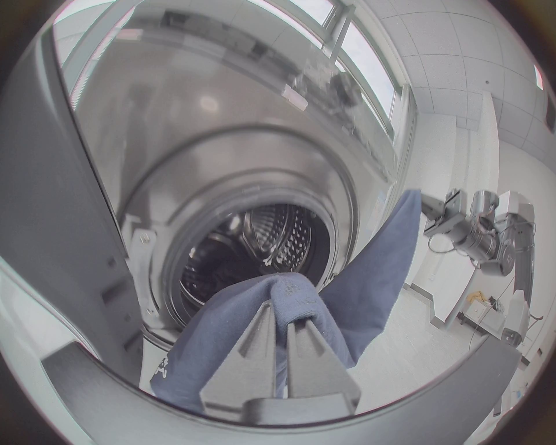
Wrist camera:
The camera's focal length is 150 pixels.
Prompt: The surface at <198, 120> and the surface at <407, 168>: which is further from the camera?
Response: the surface at <407, 168>

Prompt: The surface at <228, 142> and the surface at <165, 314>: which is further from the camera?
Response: the surface at <165, 314>

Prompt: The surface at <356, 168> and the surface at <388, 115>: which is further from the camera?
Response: the surface at <388, 115>

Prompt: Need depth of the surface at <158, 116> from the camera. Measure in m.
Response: 0.093 m

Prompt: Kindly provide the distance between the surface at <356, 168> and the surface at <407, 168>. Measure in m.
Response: 2.543 m

